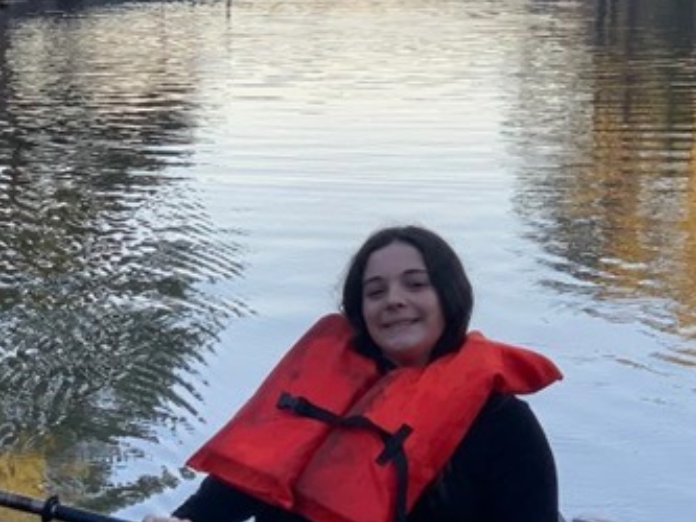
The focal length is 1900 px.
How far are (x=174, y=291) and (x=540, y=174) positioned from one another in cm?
443

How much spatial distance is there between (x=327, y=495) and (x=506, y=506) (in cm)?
36

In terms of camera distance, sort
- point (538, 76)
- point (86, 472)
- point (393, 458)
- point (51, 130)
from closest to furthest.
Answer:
point (393, 458)
point (86, 472)
point (51, 130)
point (538, 76)

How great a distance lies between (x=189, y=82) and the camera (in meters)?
19.3

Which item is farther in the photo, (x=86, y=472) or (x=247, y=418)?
(x=86, y=472)

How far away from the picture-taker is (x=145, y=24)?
28.6 meters

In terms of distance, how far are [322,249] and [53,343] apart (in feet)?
7.70

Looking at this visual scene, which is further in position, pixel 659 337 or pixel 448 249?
pixel 659 337

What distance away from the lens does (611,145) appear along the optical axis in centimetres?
1457

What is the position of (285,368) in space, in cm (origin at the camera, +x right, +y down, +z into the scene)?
(-13, 22, 395)

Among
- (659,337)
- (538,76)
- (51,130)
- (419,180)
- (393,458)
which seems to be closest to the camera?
(393,458)

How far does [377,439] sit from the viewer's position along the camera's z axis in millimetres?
3750

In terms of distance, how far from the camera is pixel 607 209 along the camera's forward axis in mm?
11533

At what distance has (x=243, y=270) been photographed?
968 cm

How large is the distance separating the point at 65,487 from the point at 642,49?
61.2 feet

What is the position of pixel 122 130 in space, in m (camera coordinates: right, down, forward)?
(-1.80, -1.05, 15.25)

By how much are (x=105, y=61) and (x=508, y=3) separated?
14.3 m

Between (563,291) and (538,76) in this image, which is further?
(538,76)

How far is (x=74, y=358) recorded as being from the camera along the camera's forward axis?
314 inches

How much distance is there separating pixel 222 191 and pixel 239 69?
868 centimetres

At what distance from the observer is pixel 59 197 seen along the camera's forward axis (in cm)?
1192

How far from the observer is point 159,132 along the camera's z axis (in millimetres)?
15144

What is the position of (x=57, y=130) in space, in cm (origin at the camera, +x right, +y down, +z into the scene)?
(-231, -104, 1520)
